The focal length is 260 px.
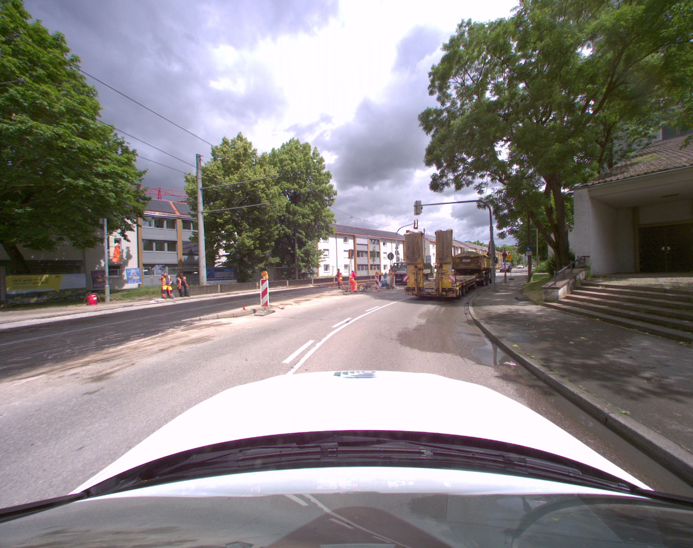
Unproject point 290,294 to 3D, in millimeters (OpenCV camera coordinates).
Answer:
(-3986, 1436, 17070)

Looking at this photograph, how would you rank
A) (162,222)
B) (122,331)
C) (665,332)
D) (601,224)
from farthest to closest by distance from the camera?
(162,222) → (601,224) → (122,331) → (665,332)

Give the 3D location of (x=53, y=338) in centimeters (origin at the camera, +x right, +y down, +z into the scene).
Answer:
(-702, 153, 611)

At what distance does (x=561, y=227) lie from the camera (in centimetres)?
1633

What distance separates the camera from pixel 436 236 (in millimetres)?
12371

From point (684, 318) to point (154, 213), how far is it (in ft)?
122

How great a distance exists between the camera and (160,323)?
799 centimetres

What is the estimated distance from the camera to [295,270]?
103 ft

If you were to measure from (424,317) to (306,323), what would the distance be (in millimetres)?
3825

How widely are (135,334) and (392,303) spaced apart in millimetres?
9367

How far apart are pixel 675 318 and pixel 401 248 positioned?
5527 centimetres

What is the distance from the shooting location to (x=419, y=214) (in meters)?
18.6

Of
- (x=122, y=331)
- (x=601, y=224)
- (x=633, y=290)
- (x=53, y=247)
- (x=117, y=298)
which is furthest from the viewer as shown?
(x=117, y=298)

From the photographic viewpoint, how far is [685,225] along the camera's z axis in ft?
42.3

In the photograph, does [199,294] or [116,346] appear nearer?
[116,346]

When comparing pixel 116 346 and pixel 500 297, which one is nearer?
pixel 116 346

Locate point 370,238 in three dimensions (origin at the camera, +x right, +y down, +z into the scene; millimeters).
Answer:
(3798, -6683, 52347)

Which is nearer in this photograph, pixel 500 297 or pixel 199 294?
pixel 500 297

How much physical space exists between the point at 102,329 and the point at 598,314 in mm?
13273

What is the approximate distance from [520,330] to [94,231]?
18898 millimetres

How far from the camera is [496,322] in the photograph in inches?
272

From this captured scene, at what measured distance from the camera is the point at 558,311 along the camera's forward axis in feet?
26.1

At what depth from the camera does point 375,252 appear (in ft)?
150
